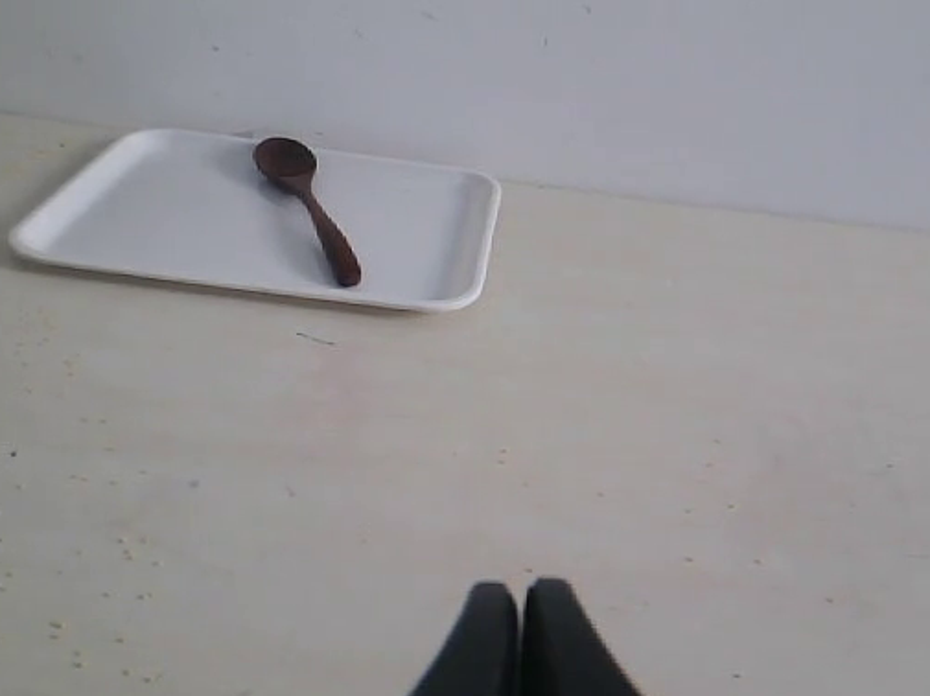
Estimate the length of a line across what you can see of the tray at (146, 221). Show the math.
True span ≈ 26.2 cm
Opposite edges: (60, 189), (491, 244)
Apparent span = √((491 - 60)² + (244 - 189)²) = 434 px
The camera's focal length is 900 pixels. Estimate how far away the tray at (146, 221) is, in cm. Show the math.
Distance = focal length × true span / apparent span = 900 × 26.2 / 434 = 54.3 cm
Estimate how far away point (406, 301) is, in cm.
49.8
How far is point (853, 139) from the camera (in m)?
0.635
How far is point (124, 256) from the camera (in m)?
0.514
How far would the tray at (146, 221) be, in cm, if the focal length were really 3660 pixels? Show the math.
Distance = focal length × true span / apparent span = 3660 × 26.2 / 434 = 220.9 cm
